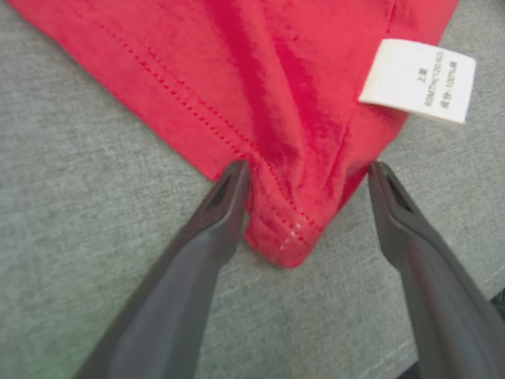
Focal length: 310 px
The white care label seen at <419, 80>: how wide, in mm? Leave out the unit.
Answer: 31
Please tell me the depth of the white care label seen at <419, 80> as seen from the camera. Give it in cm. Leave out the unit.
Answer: 9.5
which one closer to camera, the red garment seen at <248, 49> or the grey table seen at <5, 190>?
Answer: grey table
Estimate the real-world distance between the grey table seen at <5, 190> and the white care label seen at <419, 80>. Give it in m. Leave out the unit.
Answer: 0.113
